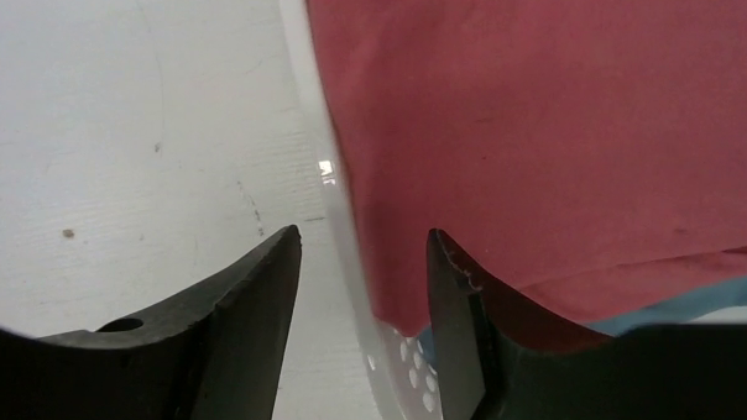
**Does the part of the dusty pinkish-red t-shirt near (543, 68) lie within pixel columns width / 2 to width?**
yes

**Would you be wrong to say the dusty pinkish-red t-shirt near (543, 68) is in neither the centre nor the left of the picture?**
no

